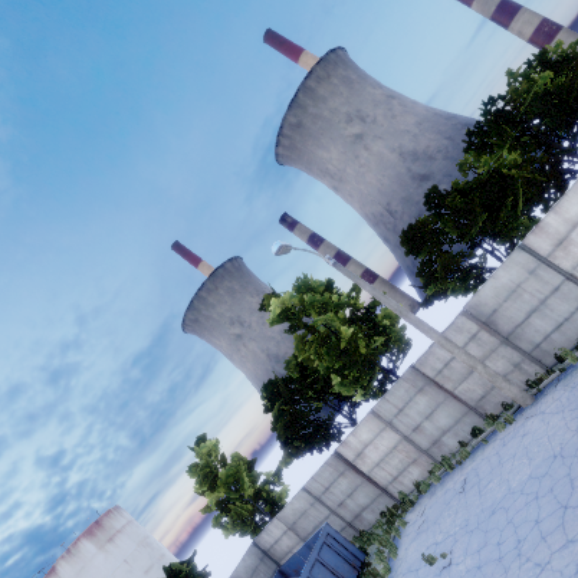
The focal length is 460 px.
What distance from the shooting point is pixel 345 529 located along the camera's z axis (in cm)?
2193

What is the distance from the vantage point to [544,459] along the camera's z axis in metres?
13.0

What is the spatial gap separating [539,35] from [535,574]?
98638 millimetres

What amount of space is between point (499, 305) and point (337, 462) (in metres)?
9.93

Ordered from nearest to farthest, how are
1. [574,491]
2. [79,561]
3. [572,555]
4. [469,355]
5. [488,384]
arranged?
[572,555] → [574,491] → [469,355] → [488,384] → [79,561]

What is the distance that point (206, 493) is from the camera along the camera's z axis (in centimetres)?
2715

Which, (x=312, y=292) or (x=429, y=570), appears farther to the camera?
(x=312, y=292)

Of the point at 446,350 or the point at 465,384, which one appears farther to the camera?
the point at 465,384

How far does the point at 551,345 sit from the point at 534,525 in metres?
7.81

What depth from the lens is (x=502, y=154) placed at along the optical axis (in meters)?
22.6

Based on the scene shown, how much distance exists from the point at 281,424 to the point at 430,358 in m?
9.32

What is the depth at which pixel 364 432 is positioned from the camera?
20.5 metres

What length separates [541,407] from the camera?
51.2ft

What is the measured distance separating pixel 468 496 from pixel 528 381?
478 centimetres

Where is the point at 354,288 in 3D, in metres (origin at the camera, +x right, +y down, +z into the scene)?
(2.89, 0.12, 21.53)

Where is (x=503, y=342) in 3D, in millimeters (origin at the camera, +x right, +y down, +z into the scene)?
(7796, 2118, 17526)

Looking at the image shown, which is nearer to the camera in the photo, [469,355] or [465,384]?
[469,355]

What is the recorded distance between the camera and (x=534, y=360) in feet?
56.7

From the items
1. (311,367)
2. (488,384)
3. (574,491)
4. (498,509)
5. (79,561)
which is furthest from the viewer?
(79,561)

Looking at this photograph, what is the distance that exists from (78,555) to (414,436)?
149ft

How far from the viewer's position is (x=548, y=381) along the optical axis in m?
16.5

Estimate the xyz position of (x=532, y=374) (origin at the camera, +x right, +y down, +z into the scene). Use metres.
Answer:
(8.86, 3.28, 17.48)

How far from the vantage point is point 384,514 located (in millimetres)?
20000
